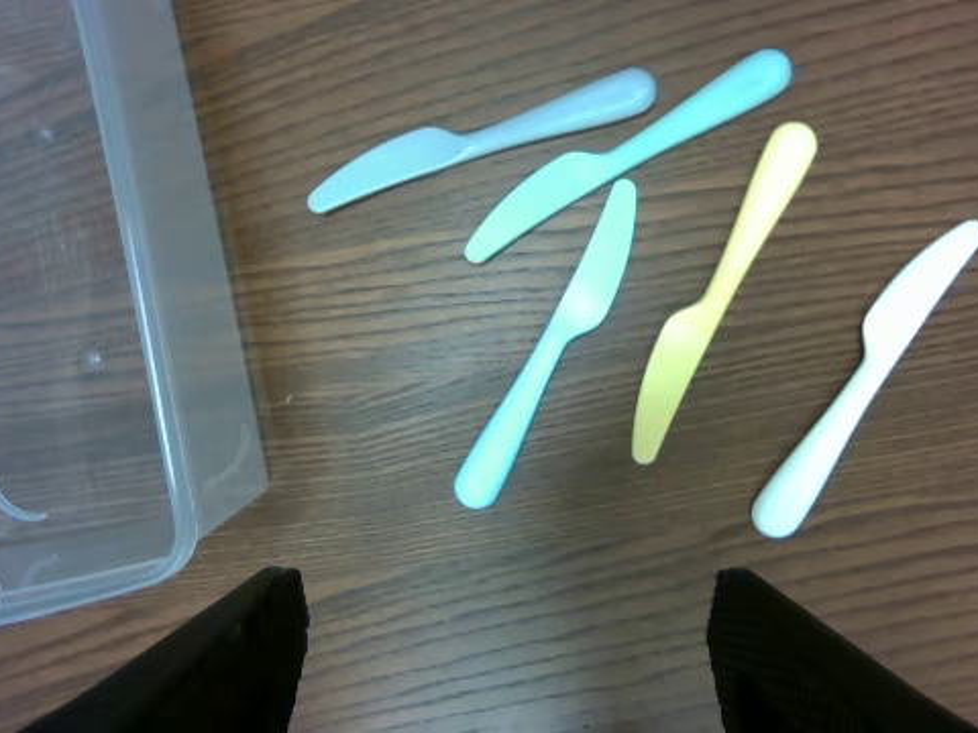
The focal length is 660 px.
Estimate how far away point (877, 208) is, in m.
0.308
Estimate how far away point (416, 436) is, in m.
0.329
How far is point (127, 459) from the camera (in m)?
0.340
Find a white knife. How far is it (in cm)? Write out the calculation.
Location: (901, 308)
Opposite edges: (761, 532), (957, 227)
Span in the image = √((957 − 761)² + (532 − 227)²) = 363 px
Physical span ≈ 16.8 cm
Distance = focal length × physical span ÷ span in the image = 660 × 16.8 ÷ 363 = 30.5 cm
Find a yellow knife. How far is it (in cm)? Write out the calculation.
Location: (793, 143)
Opposite edges: (632, 445), (801, 124)
Span in the image = √((801 − 632)² + (445 − 124)²) = 363 px
Physical span ≈ 16.9 cm
Distance = focal length × physical span ÷ span in the image = 660 × 16.9 ÷ 363 = 30.7 cm
